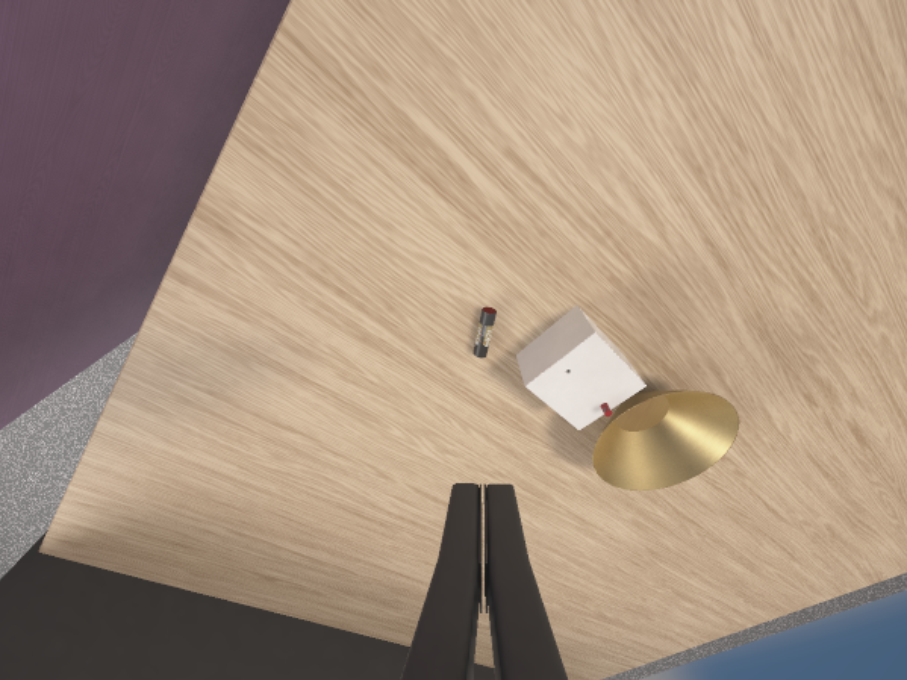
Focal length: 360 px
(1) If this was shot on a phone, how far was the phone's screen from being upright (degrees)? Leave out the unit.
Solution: 59
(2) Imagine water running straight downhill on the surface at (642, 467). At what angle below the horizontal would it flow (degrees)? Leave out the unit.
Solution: 50
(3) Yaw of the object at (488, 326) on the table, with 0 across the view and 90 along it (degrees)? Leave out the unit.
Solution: 82
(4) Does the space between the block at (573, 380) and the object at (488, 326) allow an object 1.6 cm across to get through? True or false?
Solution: True.
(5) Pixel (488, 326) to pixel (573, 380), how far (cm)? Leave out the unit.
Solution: 9.4
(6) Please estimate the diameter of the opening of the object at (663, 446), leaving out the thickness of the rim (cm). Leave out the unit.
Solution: 15.1
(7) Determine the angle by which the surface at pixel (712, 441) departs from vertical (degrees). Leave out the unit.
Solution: 39
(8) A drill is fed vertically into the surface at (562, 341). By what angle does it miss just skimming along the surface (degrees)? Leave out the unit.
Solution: 0
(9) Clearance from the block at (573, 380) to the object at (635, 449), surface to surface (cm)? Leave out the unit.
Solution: 0.9
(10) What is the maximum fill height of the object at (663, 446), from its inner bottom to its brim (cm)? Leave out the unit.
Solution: 5.3
